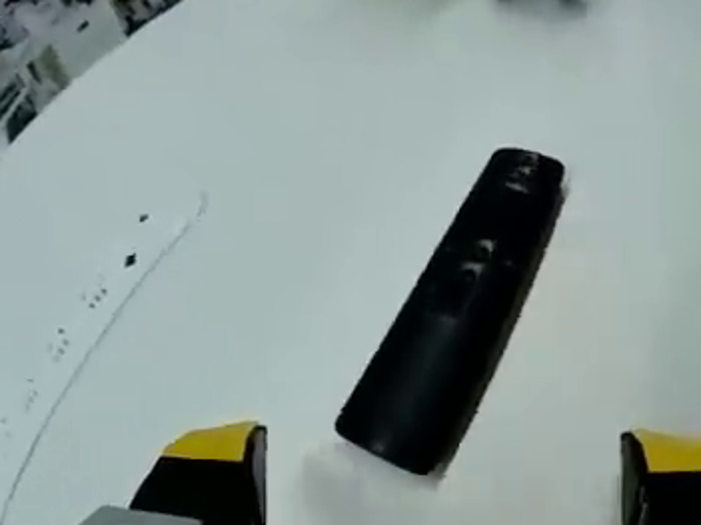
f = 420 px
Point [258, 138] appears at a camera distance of 0.275 meters.
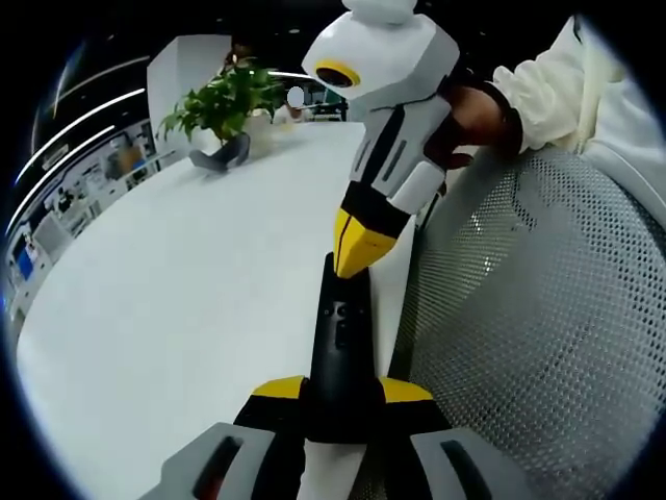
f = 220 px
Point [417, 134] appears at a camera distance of 0.094 meters.
